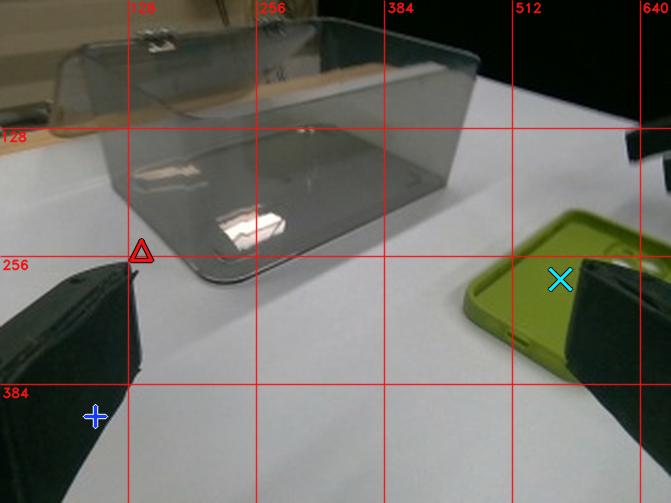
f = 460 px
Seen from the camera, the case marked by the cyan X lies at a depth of 28.5 centimeters.
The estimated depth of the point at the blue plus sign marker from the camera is 7.2 centimeters.
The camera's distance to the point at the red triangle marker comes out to 27.4 centimeters.
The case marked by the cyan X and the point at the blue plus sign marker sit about 27.6 centimeters from each other.
